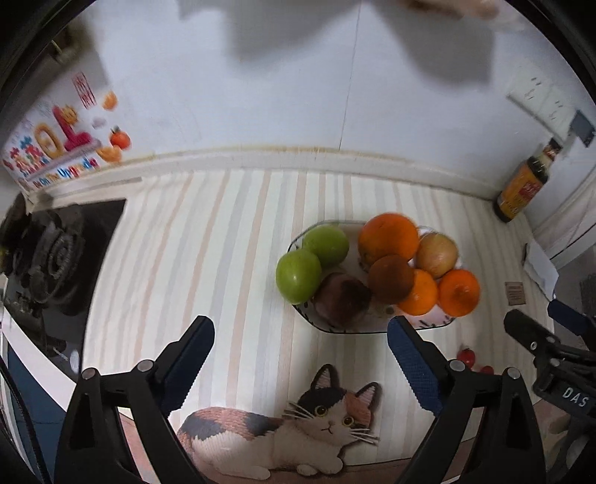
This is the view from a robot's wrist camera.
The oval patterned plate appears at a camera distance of 26.4 cm.
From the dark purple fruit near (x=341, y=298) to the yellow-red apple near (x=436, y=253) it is 15.1 cm.
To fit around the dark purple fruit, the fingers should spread 5.5 cm.
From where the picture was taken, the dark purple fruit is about 23.5 cm away.
